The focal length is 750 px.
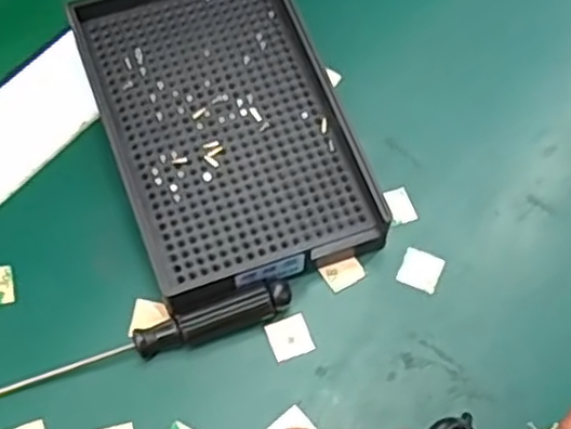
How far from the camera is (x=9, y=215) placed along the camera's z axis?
30.5cm

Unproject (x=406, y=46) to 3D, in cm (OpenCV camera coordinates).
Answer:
(5.4, -7.5, 35.0)

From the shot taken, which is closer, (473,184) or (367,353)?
(367,353)

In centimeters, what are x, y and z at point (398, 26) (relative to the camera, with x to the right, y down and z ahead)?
(5.1, -8.4, 35.4)

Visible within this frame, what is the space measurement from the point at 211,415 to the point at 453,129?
15.9 cm

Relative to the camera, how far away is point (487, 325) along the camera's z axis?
28.8cm

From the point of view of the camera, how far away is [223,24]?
0.33 metres

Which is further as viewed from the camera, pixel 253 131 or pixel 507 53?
pixel 507 53

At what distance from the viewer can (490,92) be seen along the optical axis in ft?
1.12

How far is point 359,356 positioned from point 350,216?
5.4cm

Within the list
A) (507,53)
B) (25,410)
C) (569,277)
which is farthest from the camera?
(507,53)

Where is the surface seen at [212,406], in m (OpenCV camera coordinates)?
(-0.027, 0.071, 0.270)

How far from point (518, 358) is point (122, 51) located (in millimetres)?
201

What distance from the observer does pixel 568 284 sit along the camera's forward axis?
11.67 inches

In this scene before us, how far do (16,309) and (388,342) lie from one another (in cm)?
14.3

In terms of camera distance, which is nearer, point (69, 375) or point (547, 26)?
point (69, 375)

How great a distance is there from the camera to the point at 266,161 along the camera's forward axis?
0.989 ft

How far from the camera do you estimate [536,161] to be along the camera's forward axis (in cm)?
32.0

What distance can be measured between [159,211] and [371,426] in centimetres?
11.4

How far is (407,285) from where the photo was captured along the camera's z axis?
0.29m

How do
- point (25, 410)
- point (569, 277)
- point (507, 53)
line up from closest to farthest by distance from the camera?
point (25, 410) → point (569, 277) → point (507, 53)

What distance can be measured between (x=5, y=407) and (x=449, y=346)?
168 millimetres

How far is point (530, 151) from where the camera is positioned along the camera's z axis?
32.3cm
